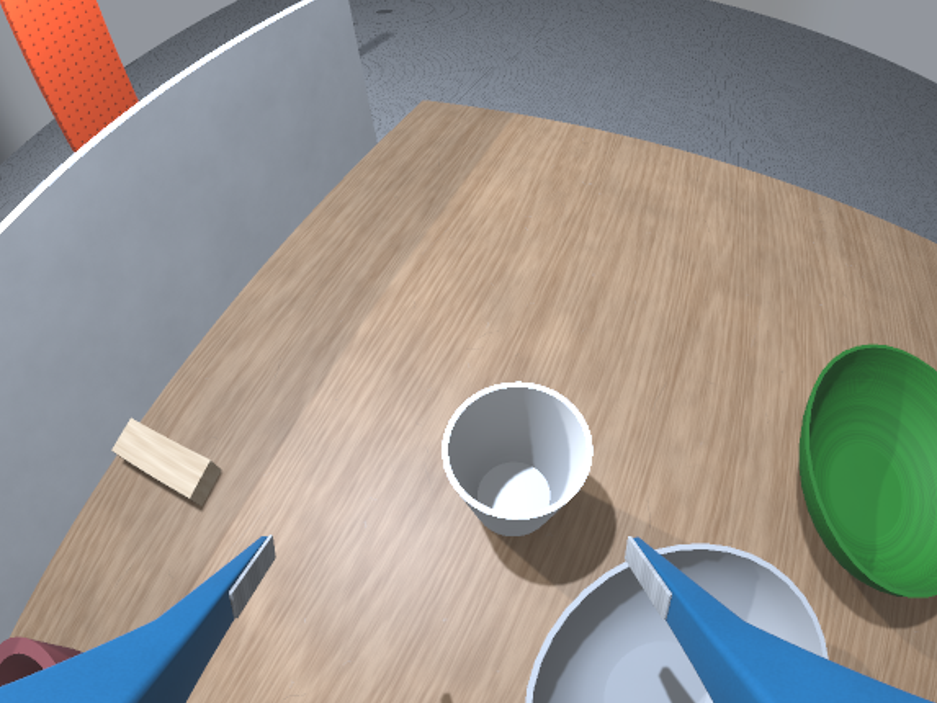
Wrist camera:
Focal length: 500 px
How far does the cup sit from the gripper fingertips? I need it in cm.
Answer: approximately 17.4 cm
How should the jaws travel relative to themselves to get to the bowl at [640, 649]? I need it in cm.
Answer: 10.6 cm right, then 12.3 cm down, then 8.5 cm forward
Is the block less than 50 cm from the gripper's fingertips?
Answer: yes
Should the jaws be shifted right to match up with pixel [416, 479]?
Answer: no
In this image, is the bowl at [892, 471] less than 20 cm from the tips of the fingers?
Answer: no
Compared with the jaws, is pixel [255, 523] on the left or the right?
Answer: left
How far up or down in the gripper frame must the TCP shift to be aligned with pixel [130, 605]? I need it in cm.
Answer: 13.7 cm down
